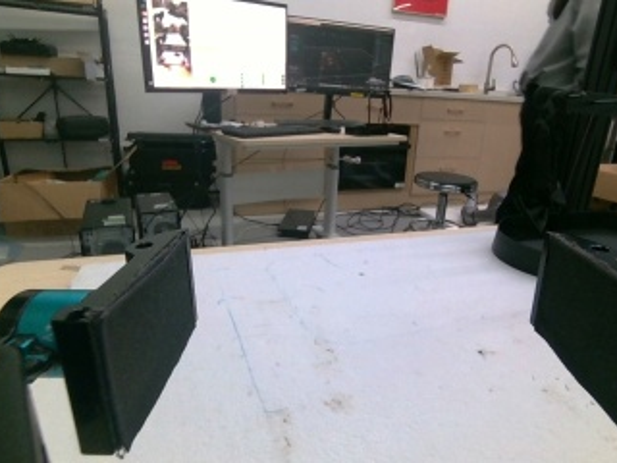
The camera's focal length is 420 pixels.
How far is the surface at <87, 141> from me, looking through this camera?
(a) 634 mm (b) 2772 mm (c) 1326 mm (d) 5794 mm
b
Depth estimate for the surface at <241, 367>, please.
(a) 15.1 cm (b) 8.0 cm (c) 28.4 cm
c
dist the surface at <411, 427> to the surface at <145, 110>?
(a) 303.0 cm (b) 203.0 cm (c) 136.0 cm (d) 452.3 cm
a
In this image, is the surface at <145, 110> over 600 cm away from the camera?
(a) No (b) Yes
a
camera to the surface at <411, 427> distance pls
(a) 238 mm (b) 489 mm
a
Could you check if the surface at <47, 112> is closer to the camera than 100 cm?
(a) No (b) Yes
a
